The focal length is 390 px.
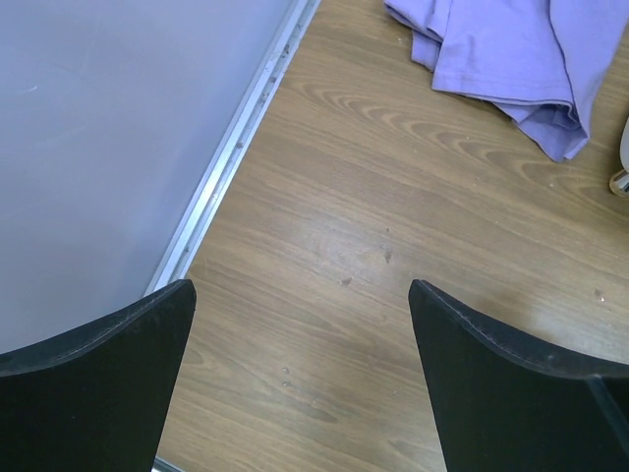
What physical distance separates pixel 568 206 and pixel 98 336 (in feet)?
1.317

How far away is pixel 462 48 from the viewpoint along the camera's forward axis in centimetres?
36.1

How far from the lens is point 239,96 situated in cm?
42.5

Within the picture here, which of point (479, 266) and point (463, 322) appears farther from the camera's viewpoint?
point (479, 266)

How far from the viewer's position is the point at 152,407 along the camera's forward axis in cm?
11.3

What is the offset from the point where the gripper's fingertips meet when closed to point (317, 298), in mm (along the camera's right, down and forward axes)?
(7, 36, 216)

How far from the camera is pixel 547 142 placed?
36.7 centimetres

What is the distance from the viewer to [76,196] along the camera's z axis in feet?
0.907

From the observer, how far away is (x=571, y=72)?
33.8 centimetres

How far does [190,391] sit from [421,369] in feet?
0.709

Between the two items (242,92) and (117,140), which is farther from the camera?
(242,92)

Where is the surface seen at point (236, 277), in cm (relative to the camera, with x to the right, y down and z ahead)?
(-7.8, 3.6, 37.4)

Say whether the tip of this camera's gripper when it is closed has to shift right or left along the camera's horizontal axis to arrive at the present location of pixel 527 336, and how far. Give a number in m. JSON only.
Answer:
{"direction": "right", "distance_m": 0.056}

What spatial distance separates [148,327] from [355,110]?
1.092 feet

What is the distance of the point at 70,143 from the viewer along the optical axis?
0.252 metres

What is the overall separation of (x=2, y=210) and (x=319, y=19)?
1.122 feet

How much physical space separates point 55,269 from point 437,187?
0.334 metres

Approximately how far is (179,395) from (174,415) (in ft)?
0.060

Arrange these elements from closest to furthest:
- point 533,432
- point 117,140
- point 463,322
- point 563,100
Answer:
1. point 533,432
2. point 463,322
3. point 117,140
4. point 563,100

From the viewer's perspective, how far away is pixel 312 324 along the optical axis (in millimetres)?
362

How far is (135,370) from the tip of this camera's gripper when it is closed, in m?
0.065

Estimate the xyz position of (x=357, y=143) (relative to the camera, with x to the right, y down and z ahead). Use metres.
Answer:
(0.040, -0.098, 0.385)

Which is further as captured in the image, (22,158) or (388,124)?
(388,124)

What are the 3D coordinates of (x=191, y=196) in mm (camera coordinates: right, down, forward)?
(-136, -48, 414)

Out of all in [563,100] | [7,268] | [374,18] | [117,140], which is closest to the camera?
[7,268]

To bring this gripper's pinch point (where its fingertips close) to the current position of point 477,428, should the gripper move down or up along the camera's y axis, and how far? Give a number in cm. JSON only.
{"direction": "down", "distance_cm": 2.5}

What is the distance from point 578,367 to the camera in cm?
6.8
